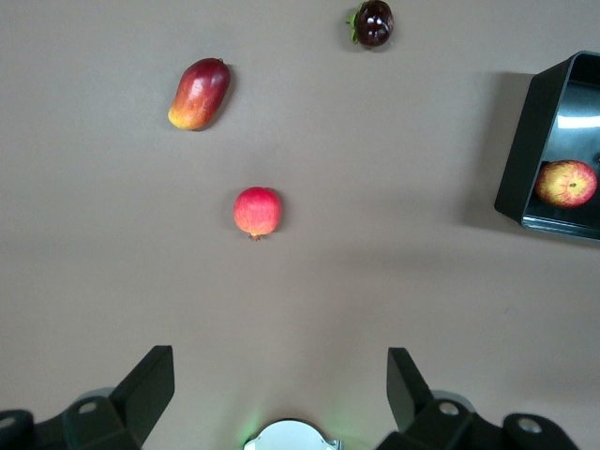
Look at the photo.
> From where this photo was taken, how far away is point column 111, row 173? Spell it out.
sixty-three centimetres
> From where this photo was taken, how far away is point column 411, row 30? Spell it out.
fifty-six centimetres
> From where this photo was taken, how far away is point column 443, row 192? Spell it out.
sixty-two centimetres
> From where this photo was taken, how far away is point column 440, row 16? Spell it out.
fifty-five centimetres
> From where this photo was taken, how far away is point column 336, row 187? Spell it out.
sixty-two centimetres
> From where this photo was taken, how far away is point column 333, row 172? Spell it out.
sixty-one centimetres
